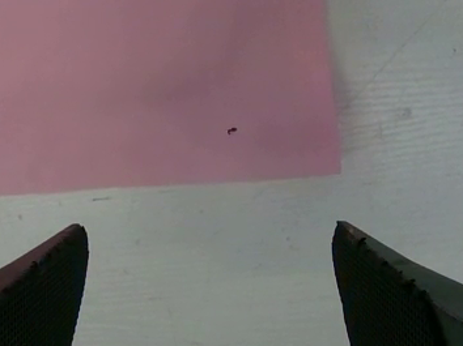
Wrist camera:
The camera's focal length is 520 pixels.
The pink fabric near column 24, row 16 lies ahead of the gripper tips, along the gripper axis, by 4.6in.
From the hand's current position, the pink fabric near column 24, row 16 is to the left.
